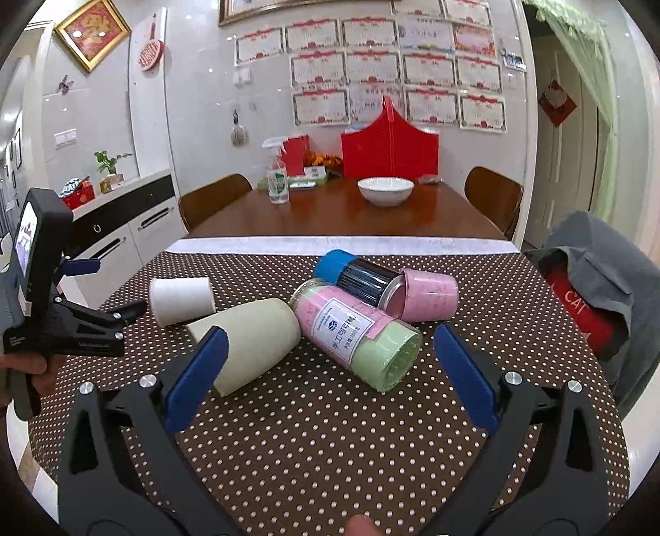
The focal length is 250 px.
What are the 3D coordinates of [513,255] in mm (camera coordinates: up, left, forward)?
(-1, -361, 412)

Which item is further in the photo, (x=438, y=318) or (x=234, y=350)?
(x=438, y=318)

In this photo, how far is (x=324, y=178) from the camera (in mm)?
1012

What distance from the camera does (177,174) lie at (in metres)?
1.344

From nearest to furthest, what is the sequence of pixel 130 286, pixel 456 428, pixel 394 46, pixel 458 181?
pixel 456 428 → pixel 130 286 → pixel 394 46 → pixel 458 181

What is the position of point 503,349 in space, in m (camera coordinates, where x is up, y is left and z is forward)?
(-0.112, -0.202, 0.235)

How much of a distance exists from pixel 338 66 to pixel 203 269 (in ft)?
3.607

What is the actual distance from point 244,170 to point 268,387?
1.284 metres

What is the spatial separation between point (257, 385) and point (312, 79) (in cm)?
126.1

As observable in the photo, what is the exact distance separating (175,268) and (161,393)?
1.594 feet

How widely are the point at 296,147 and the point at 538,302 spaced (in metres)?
1.053

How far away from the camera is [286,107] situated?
1.104 meters

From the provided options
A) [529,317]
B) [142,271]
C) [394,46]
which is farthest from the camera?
[394,46]

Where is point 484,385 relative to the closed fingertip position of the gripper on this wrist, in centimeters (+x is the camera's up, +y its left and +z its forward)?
(-0.7, -4.9, -6.4)

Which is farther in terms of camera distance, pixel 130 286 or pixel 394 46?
pixel 394 46

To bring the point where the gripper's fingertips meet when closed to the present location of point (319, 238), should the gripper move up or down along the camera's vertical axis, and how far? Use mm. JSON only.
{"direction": "up", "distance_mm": 71}

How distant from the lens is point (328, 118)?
3.650 ft

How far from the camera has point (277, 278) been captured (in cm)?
41.3

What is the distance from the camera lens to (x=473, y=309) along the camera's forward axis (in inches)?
12.03

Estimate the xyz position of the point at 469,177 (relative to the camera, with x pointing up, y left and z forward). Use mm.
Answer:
(348, -624, 1001)

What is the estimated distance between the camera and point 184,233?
147.9cm

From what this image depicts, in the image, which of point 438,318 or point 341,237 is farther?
point 341,237

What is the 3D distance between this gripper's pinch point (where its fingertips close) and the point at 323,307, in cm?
11.8

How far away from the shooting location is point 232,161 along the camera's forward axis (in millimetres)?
1270

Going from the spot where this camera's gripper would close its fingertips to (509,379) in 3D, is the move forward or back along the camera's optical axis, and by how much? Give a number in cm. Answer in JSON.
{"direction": "back", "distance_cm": 6.8}

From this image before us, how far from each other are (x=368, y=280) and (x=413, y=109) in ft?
3.595

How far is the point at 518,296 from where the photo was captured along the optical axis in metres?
0.311
